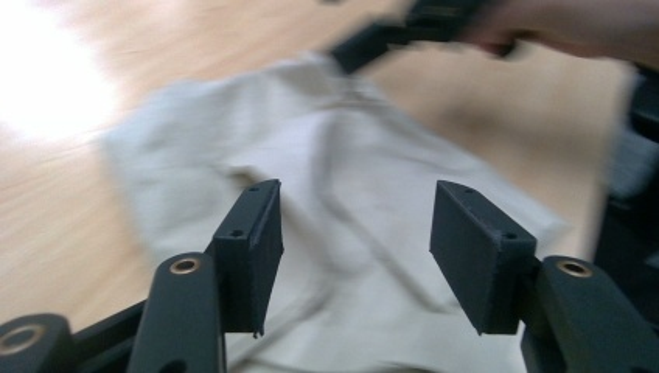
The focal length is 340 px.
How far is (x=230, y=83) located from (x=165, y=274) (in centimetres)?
25.1

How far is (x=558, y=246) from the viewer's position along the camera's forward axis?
220 millimetres

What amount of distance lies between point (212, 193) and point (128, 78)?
0.144 meters

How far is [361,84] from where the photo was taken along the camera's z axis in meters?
0.296

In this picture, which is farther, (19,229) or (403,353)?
(19,229)

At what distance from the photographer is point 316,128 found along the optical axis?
0.865 feet

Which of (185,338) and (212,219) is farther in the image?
(212,219)

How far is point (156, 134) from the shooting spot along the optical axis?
0.820 feet

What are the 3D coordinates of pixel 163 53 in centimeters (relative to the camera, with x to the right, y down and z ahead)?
(-15.0, -12.0, 30.3)

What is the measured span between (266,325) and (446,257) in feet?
0.405

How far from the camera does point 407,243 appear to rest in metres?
0.215

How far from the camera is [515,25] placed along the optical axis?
0.655ft

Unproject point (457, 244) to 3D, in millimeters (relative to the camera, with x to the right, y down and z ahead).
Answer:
(34, 15, 88)

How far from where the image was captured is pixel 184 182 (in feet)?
0.749

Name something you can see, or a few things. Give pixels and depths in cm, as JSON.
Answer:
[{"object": "cloth", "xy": [348, 170], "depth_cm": 24.4}]

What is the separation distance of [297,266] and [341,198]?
5.6 cm

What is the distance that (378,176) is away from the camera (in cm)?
24.2
